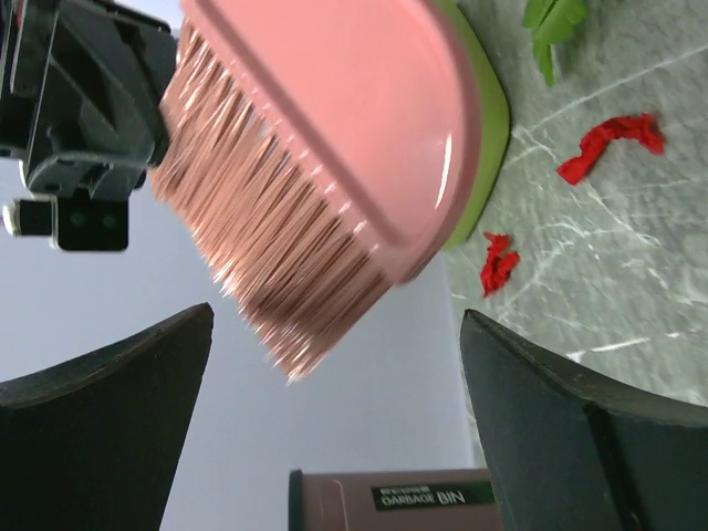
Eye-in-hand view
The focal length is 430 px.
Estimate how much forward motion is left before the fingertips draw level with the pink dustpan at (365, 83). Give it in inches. Around 0.9 in forward.
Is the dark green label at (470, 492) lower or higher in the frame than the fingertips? In the frame, the dark green label at (470, 492) appears lower than the fingertips.
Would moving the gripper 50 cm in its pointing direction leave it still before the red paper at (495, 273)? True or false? false
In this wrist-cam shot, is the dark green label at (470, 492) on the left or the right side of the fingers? The answer is right.
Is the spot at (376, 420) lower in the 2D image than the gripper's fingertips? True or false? True.
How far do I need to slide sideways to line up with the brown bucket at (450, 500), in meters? It comes to 0.084 m right.
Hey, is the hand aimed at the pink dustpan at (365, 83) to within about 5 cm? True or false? false
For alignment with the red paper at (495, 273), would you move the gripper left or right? Should be right.
